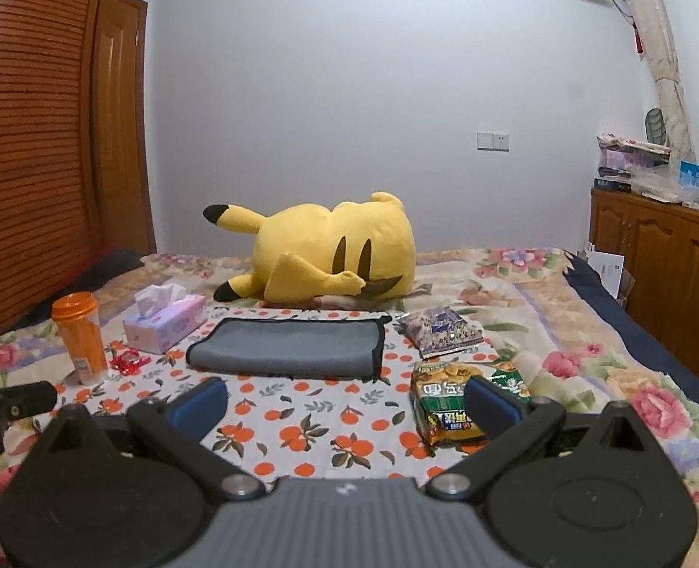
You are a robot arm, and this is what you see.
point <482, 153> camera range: 5 feet
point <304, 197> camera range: 6 feet
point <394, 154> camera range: 6 feet
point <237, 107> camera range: 6 feet
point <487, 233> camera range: 6 feet
